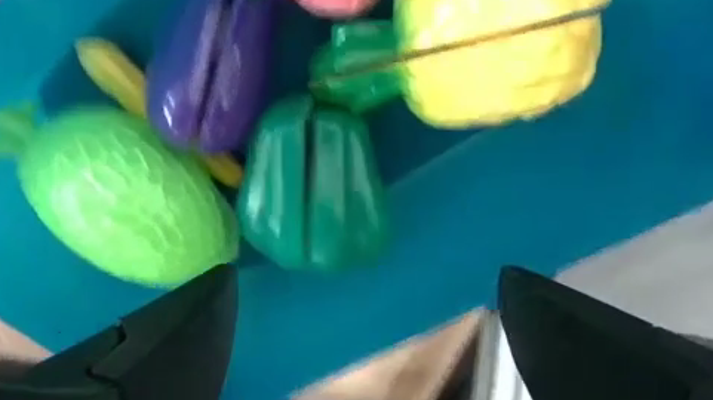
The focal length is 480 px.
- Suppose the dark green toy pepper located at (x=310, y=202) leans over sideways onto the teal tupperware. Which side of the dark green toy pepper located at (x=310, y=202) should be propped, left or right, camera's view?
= right
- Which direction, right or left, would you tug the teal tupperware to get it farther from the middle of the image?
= right
